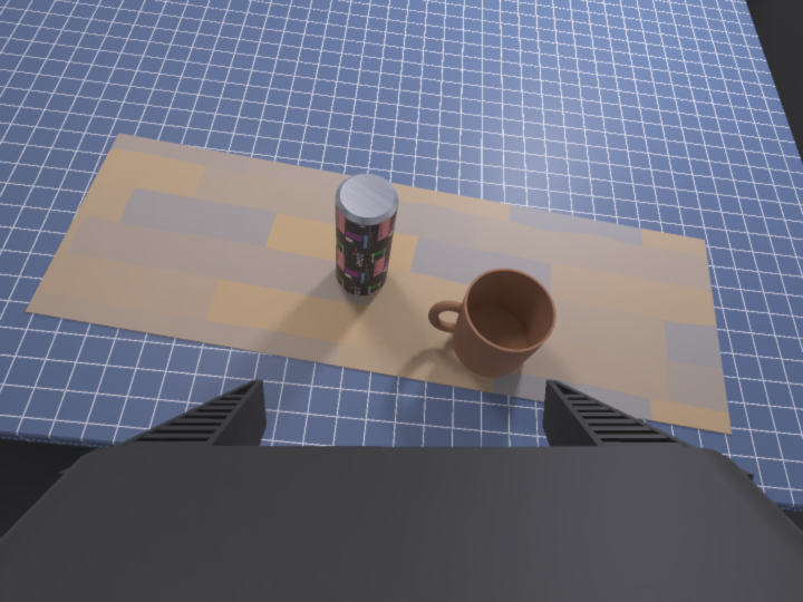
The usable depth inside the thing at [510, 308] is 69 millimeters.
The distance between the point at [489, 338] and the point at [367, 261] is 147 millimeters.
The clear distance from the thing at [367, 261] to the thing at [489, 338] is 61 millimeters.
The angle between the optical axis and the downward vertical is 28 degrees.
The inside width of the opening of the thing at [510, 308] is 79 millimeters.
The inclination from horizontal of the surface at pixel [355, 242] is 90 degrees.
